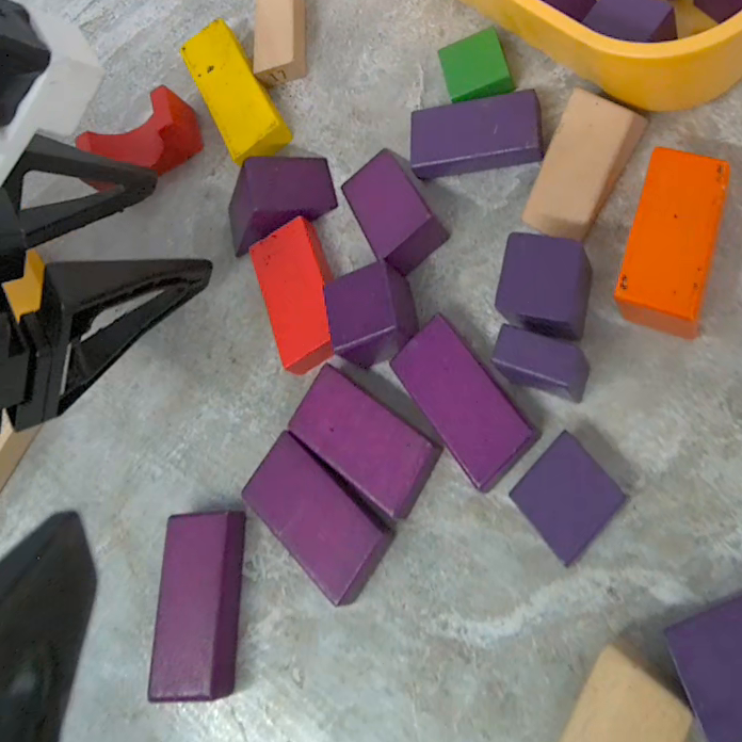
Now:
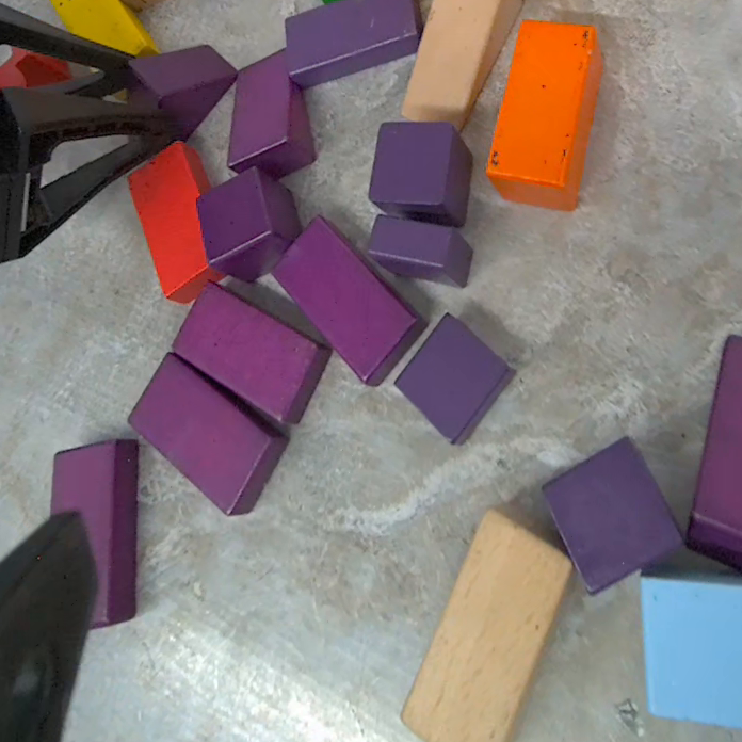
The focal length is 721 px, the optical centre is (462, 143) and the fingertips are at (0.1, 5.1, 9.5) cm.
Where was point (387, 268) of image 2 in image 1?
[505, 374]
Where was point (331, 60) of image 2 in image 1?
[454, 158]
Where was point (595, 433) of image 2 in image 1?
[711, 574]
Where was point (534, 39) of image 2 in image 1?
[666, 168]
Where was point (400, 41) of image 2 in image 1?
[523, 150]
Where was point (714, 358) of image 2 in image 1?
out of view
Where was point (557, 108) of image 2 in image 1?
[688, 240]
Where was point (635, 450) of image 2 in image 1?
out of view
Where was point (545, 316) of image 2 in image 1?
[661, 443]
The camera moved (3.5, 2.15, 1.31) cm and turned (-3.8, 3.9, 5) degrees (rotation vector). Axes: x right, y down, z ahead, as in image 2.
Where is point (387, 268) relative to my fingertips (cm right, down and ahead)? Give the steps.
In image 1: (505, 374)
Lens distortion: small
Without the rotation = (505, 374) rotated by (3.8, -3.9, -5) degrees = (473, 319)
Disparity in x = 473 - 387 = 86 px
Pixels from centre = 473 - 462 = 11 px
Depth = (focal length × move right - pixels from centre × move ahead) / disparity = (721 × 3.5 - 11 × 1.31) / 86 = (2523.5 - 14.41) / 86 = 2509.09 / 86 = 29.2 cm
Right of the camera ≈ -3.0 cm
Down from the camera ≈ 4.7 cm
From the fingertips = (right, down, depth) - fingertips = (-3.0, 4.7, 29.2) - (0.1, 5.1, 9.5) = (-3.1, -0.4, 19.7) cm
If I closed now, would that point be between the fingertips? no
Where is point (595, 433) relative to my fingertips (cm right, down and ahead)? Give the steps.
In image 1: (711, 574)
Lens distortion: small
Without the rotation = (711, 574) rotated by (3.8, -3.9, -5) degrees = (682, 483)
Disparity in x = 682 - 595 = 87 px
Pixels from centre = 682 - 462 = 220 px
Depth = (focal length × move right - pixels from centre × move ahead) / disparity = (721 × 3.5 - 220 × 1.31) / 87 = (2523.5 - 288.2) / 87 = 2235.3 / 87 = 25.7 cm
Right of the camera ≈ 4.7 cm
Down from the camera ≈ 9.6 cm
From the fingertips = (right, down, depth) - fingertips = (4.7, 9.6, 25.7) - (0.1, 5.1, 9.5) = (4.6, 4.5, 16.2) cm
If I closed now, would that point be between the fingertips? no
